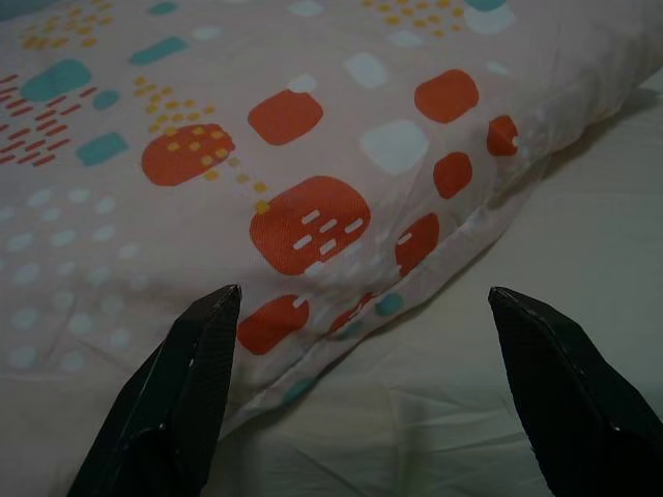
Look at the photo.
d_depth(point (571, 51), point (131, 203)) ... 7.6 centimeters
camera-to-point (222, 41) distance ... 20.0 centimeters
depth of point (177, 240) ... 14.7 centimeters
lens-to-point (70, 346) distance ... 13.2 centimeters
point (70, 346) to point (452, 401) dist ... 17.3 centimeters
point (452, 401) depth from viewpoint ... 21.6 centimeters
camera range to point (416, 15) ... 21.4 centimeters
